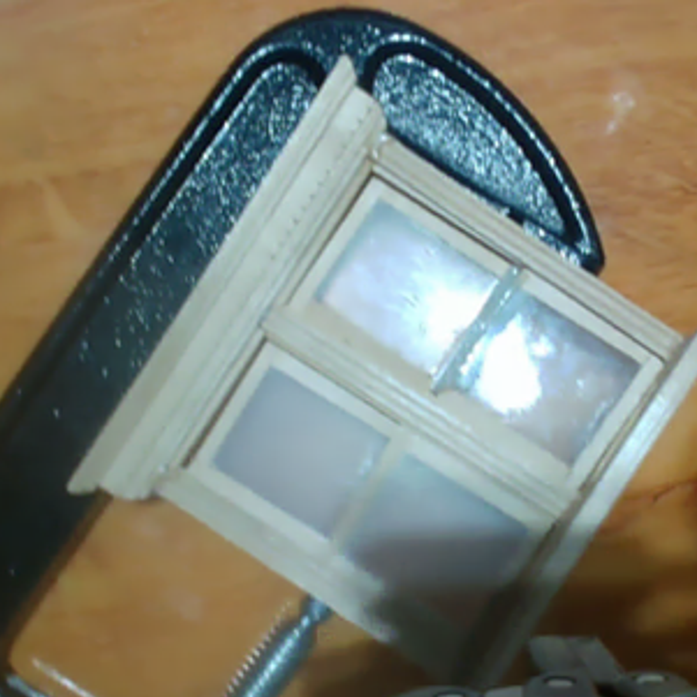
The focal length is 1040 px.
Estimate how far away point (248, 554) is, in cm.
36.3
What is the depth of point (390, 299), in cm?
33.9
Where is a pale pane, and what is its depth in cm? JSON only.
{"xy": [297, 450], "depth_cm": 34.5}
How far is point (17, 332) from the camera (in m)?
0.359
